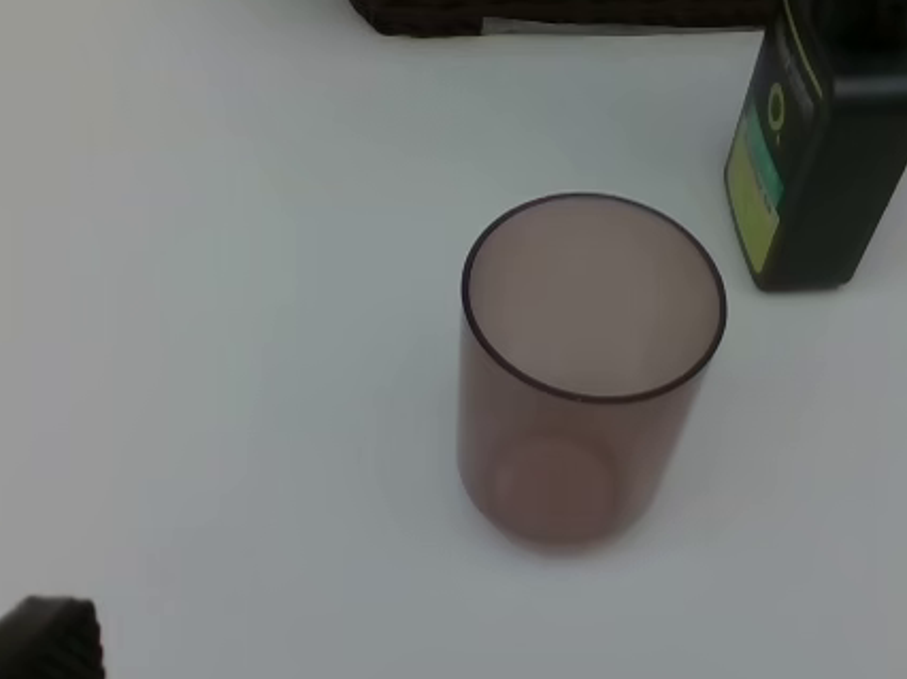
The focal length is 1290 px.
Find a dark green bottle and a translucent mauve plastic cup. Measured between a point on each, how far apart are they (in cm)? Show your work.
Dark green bottle: pixel (842, 96), depth: about 39.2 cm
Translucent mauve plastic cup: pixel (595, 299), depth: about 38.5 cm
Difference in the image plane: about 9.7 cm
Depth difference = 39.2 - 38.5 = 0.7 cm
Distance = sqrt(difference in the image plane^2 + depth difference^2) = sqrt(9.7^2 + 0.7^2) = 9.7 cm
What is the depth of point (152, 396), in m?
0.431
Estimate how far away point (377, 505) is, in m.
0.410
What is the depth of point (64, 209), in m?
0.482
